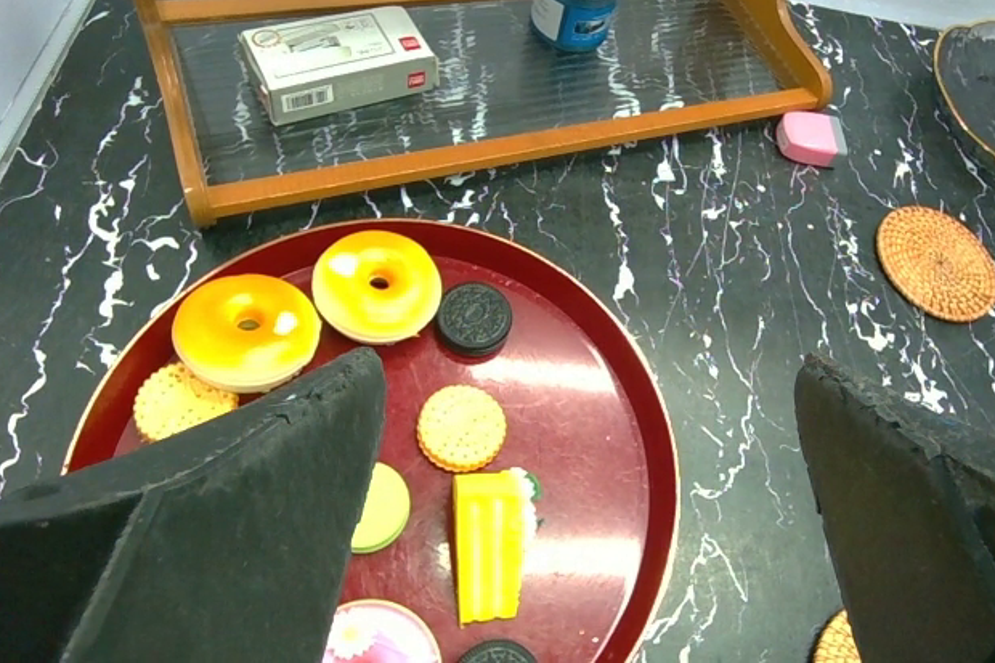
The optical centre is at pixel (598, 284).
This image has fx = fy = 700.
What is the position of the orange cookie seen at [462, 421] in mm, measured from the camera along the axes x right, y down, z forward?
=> (-75, 75, 382)
